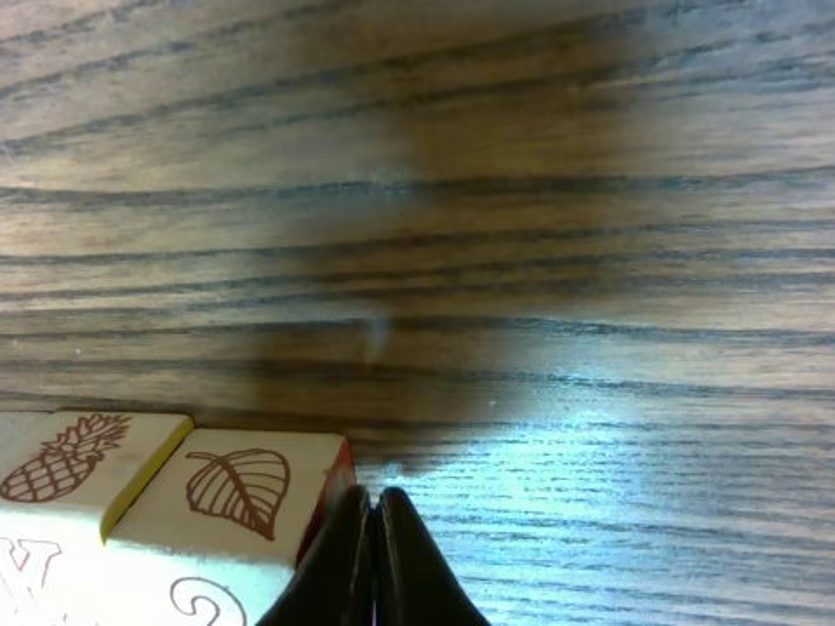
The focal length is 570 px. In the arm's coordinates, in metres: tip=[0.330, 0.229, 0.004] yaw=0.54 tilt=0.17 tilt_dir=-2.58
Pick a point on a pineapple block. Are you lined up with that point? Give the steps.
Pineapple block: pixel (54, 461)
Going straight down, the gripper lands at: (380, 473)
Gap right in the image ~ -0.054 m
Gap up in the image ~ 0.008 m
Image right, in the arm's axes = (cos(yaw), sin(yaw)) = (cos(0.54), sin(0.54)) = (0.858, 0.514)
Image up, in the arm's axes = (-sin(yaw), cos(yaw)) = (-0.514, 0.858)
Move = gap right * image right + gap up * image up = -0.054 * (0.858, 0.514) + 0.008 * (-0.514, 0.858) = (-0.050, -0.021) m
Target = tip + move = (0.330, 0.229) + (-0.050, -0.021) = (0.280, 0.208) m
Length of the move = sqrt((-0.050)**2 + (-0.021)**2) = 0.054 m
Lined up (within 0.02 m)? 0.054 >= 0.02, so no
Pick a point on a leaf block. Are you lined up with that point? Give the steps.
Leaf block: pixel (240, 496)
Going straight down, the gripper lands at: (380, 473)
Gap right in the image ~ -0.019 m
Gap up in the image ~ 0.009 m (measured parallel to the ground, though from here the point appears below the landing spot)
Image right, in the arm's axes = (cos(yaw), sin(yaw)) = (cos(0.54), sin(0.54)) = (0.858, 0.514)
Image up, in the arm's axes = (-sin(yaw), cos(yaw)) = (-0.514, 0.858)
Move = gap right * image right + gap up * image up = -0.019 * (0.858, 0.514) + 0.009 * (-0.514, 0.858) = (-0.021, -0.002) m
Target = tip + move = (0.330, 0.229) + (-0.021, -0.002) = (0.309, 0.227) m
Length of the move = sqrt((-0.021)**2 + (-0.002)**2) = 0.021 m
Lined up (within 0.02 m)? 0.021 >= 0.02, so no
